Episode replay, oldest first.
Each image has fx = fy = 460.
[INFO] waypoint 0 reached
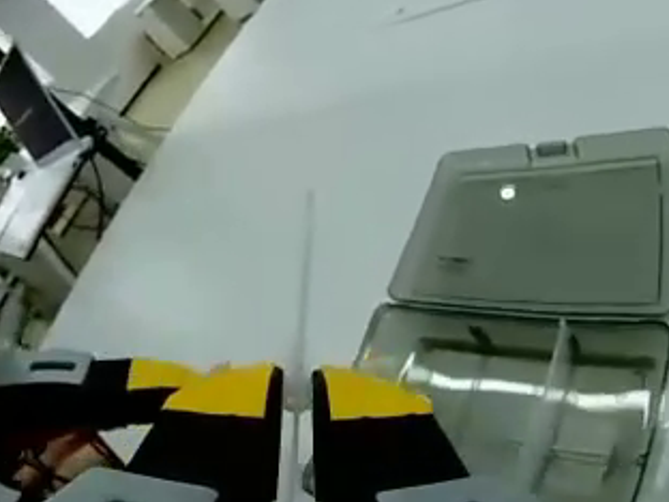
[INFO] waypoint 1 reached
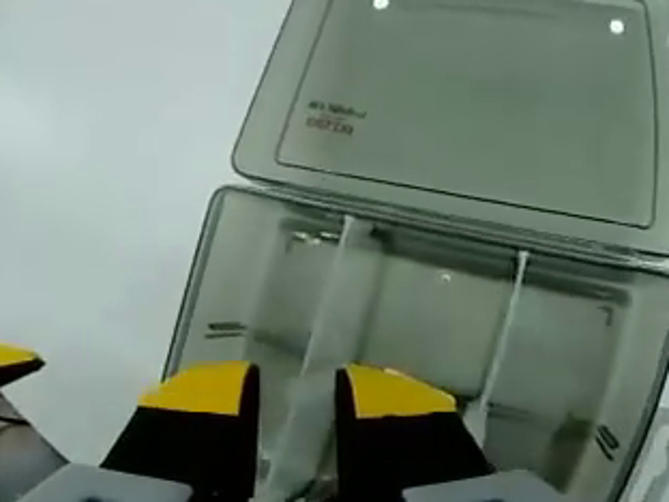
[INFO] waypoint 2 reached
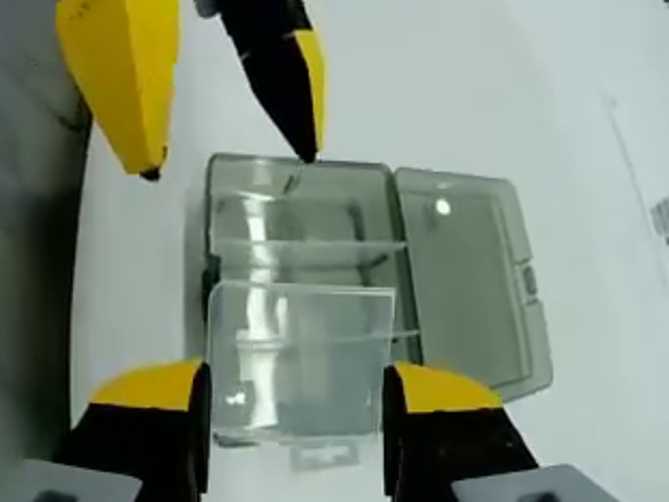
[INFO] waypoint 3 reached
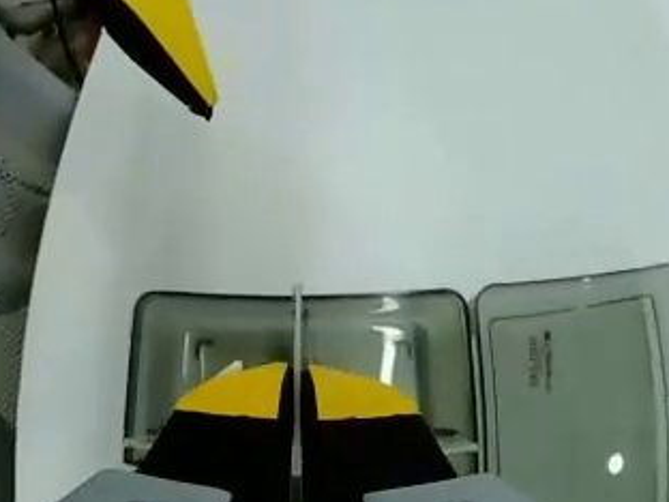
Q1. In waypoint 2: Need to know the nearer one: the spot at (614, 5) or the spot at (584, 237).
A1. The spot at (584, 237).

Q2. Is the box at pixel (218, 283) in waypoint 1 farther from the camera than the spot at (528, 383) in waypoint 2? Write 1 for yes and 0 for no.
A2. 0

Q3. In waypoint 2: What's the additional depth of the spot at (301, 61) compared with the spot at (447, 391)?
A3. 65 millimetres.

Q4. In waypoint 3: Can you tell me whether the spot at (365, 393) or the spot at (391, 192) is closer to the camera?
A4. The spot at (365, 393).

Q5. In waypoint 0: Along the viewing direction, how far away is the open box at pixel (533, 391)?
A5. 224 millimetres.

